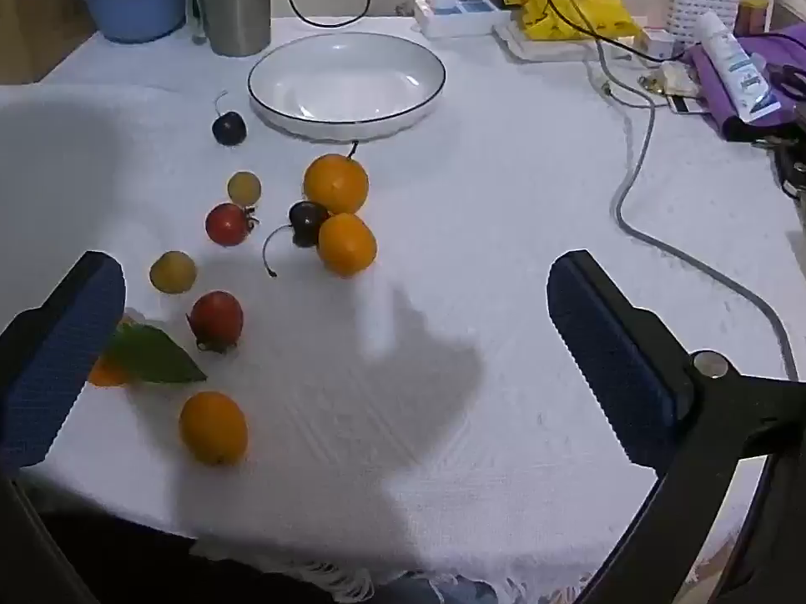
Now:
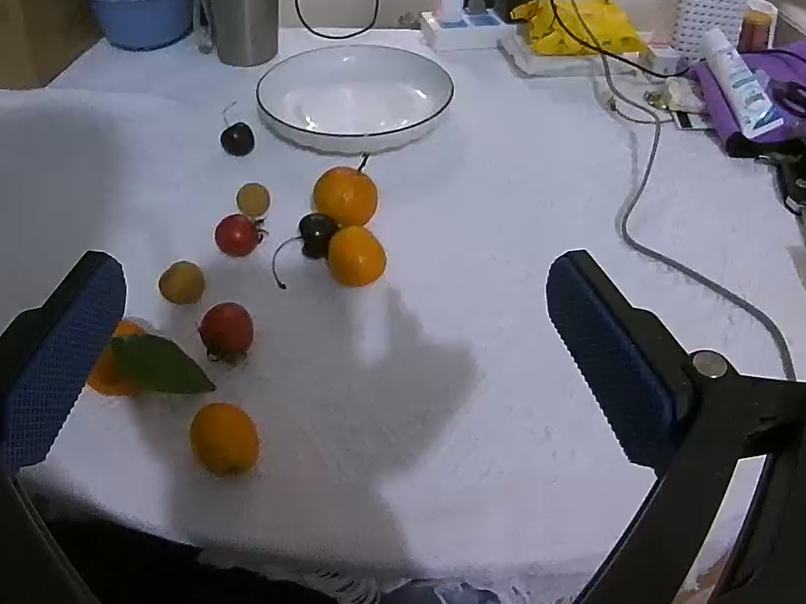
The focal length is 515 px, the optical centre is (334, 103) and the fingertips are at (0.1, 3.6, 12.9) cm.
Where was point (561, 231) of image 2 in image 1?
[556, 217]
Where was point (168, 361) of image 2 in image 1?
[158, 350]
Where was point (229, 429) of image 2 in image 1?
[219, 418]
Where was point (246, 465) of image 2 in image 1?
[236, 455]
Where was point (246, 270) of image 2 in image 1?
[237, 259]
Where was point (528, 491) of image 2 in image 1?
[522, 480]
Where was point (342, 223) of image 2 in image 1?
[332, 210]
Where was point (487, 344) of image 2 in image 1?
[482, 329]
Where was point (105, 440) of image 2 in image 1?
[97, 431]
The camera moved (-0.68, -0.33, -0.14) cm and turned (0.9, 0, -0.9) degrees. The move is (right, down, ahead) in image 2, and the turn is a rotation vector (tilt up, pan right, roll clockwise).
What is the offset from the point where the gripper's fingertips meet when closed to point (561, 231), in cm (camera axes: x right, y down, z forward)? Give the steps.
In image 1: (556, 217)
Lens distortion: too large to triangulate
Depth ≈ 32.1 cm
Right of the camera ≈ 15.6 cm
Down from the camera ≈ 8.8 cm
Offset = (right, down, depth) − fingertips = (15.6, 8.8, 32.1) − (0.1, 3.6, 12.9) = (15.5, 5.2, 19.2) cm
Between the fingers? no
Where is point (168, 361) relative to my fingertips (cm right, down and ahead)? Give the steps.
In image 1: (158, 350)
Lens distortion: too large to triangulate
Depth ≈ 22.3 cm
Right of the camera ≈ -8.2 cm
Down from the camera ≈ 12.8 cm
Offset = (right, down, depth) − fingertips = (-8.2, 12.8, 22.3) − (0.1, 3.6, 12.9) = (-8.3, 9.2, 9.4) cm
Between the fingers? no
